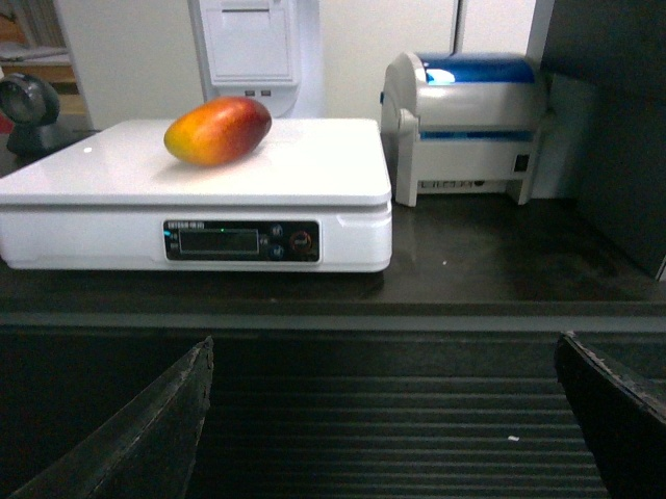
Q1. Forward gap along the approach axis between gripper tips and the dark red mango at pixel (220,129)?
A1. 0.310 meters

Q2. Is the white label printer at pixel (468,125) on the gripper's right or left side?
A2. Right

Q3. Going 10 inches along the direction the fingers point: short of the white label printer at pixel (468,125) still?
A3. Yes

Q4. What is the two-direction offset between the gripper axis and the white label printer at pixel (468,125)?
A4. Right: 0.135 meters, then down: 0.039 meters

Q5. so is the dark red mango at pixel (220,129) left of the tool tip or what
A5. Yes

